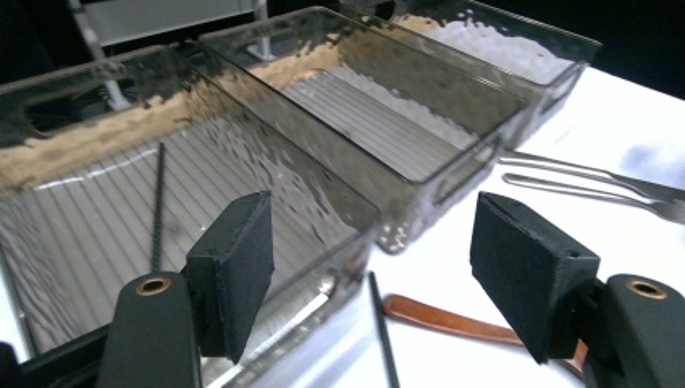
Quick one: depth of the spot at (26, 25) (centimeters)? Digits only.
100.4
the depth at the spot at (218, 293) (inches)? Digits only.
2.7
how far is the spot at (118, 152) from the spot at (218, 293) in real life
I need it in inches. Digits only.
12.2
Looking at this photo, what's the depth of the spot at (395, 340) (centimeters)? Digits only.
22.1
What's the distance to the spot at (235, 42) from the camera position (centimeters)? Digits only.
35.7
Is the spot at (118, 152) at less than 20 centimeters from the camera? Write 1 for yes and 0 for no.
0
